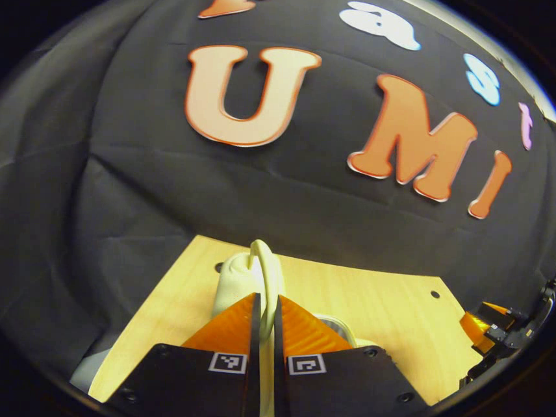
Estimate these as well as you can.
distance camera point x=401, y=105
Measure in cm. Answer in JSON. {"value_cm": 39.9}
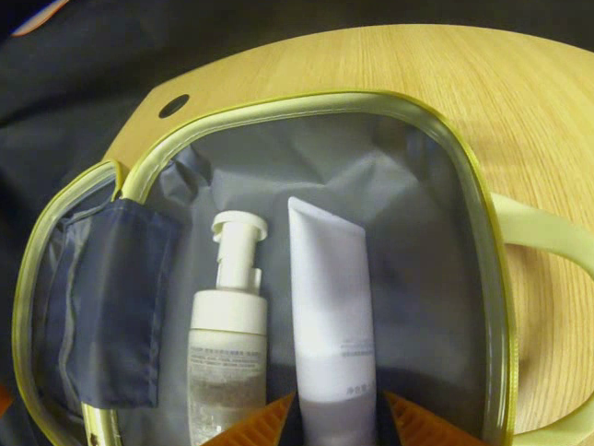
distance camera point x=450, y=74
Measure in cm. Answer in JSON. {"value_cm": 22.3}
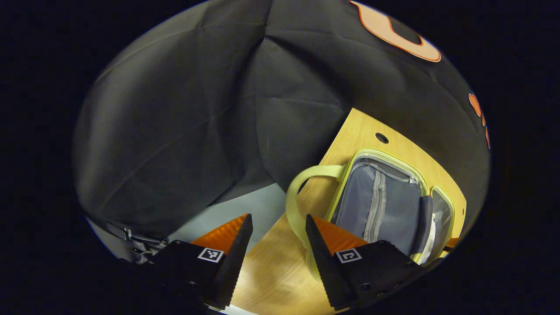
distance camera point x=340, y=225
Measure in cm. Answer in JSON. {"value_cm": 17.2}
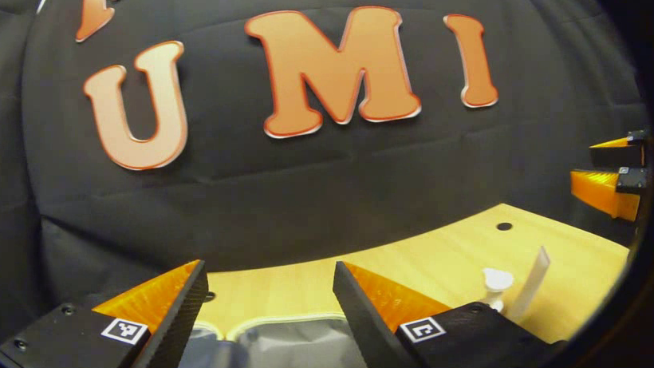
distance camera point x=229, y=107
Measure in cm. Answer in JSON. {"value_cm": 49.8}
